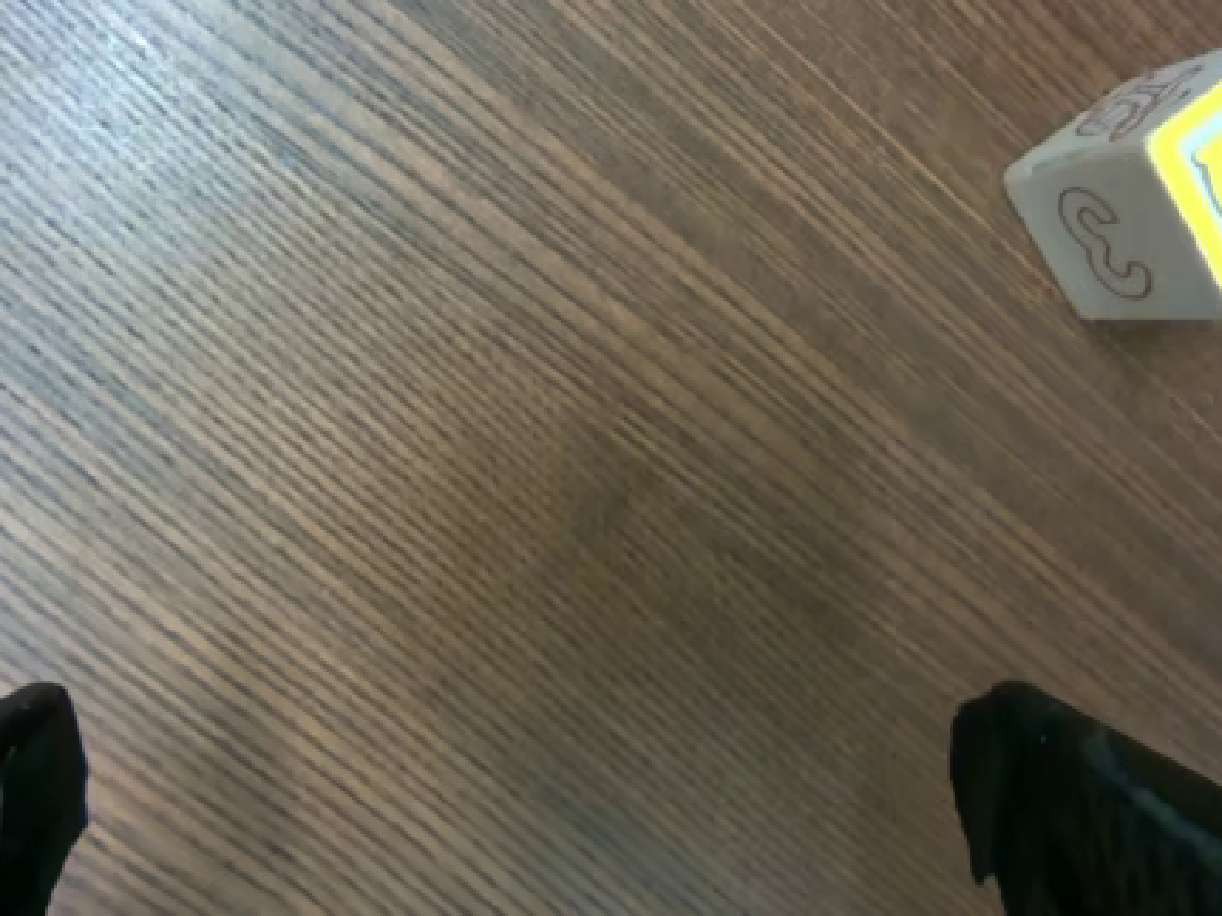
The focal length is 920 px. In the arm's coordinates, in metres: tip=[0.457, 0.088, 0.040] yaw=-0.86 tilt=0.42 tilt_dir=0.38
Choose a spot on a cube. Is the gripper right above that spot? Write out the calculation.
Cube: pixel (1203, 182)
Spot straight below the gripper: (484, 600)
Offset right in the image ≈ 0.095 m
Offset up in the image ≈ 0.063 m
Image right, in the arm's axes = (cos(yaw), sin(yaw)) = (cos(-0.86), sin(-0.86)) = (0.652, -0.758)
Image up, in the arm's axes = (-sin(yaw), cos(yaw)) = (0.758, 0.652)
Move = offset right × image right + offset up × image up = 0.095 × (0.652, -0.758) + 0.063 × (0.758, 0.652) = (0.110, -0.031) m
New position = tip + move = (0.457, 0.088) + (0.110, -0.031) = (0.567, 0.057) m
Length of the move = √(0.110² + (-0.031)²) = 0.114 m
Lined up (within 0.02 m)? 0.114 ≥ 0.02, so no
